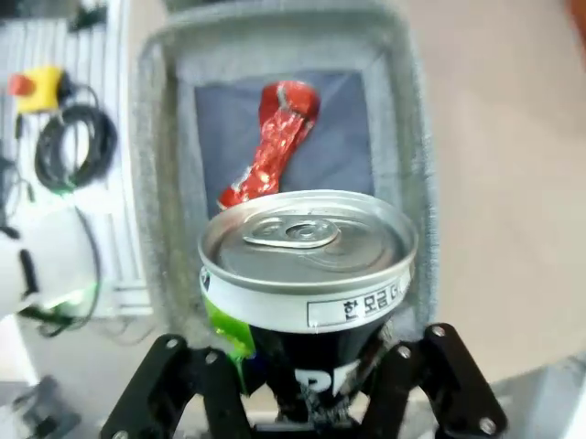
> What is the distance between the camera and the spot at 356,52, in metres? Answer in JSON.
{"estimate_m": 0.281}
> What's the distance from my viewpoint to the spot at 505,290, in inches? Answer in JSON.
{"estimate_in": 12.9}
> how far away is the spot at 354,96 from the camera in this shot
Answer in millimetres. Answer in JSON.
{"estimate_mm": 294}
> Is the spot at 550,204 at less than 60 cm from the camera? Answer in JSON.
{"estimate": true}
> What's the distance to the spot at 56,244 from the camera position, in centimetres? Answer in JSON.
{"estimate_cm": 37.8}
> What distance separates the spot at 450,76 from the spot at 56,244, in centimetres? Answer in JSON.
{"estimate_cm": 53.2}
